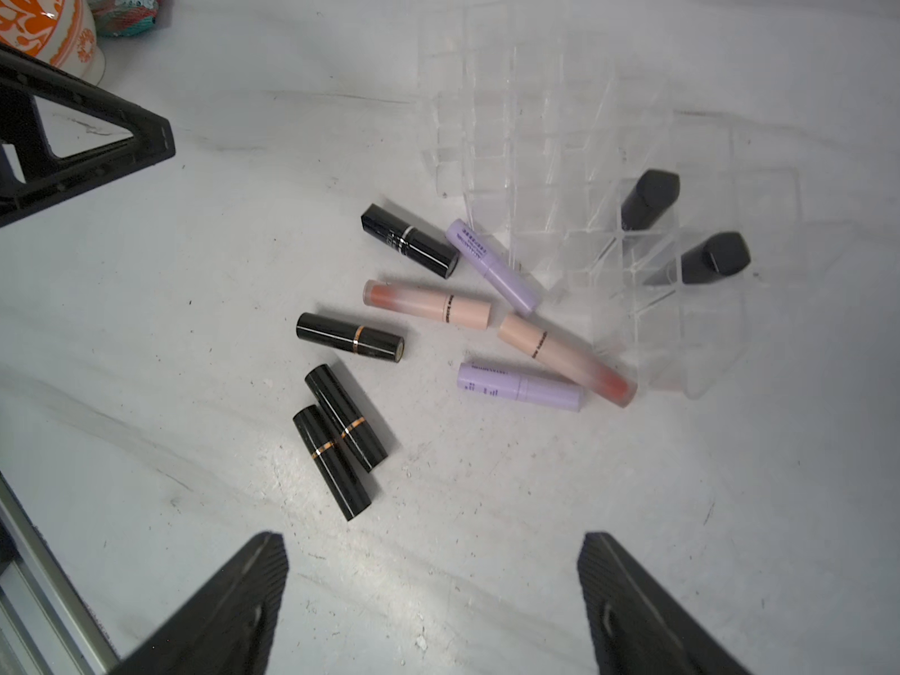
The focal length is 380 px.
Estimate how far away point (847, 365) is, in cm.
22.9
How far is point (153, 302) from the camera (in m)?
0.326
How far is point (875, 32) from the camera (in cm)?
24.7
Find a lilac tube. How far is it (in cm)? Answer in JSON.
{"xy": [523, 298], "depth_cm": 25.7}
